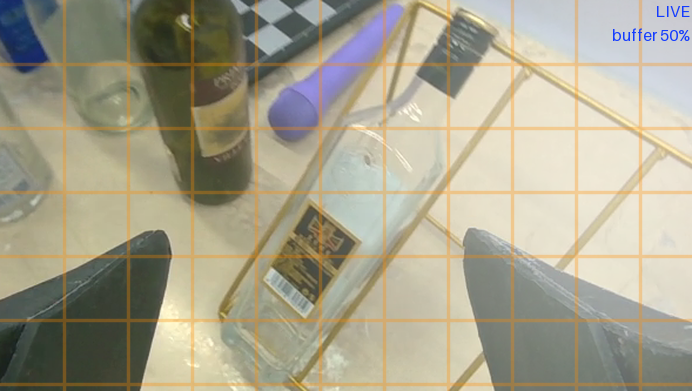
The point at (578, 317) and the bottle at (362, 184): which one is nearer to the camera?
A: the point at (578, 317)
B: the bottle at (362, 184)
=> A
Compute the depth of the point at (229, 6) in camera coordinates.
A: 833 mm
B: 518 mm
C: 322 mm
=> C
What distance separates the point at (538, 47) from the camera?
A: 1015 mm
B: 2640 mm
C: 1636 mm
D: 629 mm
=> D
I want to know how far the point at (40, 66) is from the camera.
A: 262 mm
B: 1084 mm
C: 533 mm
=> C
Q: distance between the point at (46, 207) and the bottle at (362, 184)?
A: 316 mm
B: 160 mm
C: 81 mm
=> A
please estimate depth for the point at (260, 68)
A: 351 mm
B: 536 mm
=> B
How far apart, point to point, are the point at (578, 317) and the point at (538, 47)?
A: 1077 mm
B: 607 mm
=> B
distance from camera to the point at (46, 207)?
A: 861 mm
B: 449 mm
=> B
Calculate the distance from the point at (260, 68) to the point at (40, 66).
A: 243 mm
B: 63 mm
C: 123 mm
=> A
